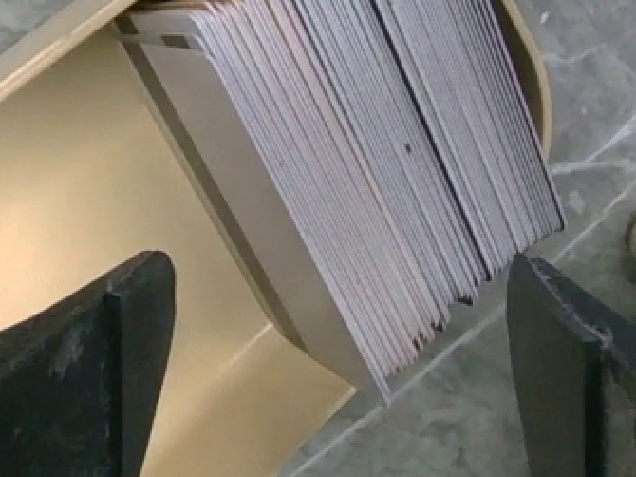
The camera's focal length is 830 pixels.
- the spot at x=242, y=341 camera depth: 22 cm
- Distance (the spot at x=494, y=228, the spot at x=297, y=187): 5 cm
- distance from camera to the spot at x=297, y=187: 15 cm
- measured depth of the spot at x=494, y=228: 18 cm
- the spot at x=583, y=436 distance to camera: 10 cm
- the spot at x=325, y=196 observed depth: 16 cm
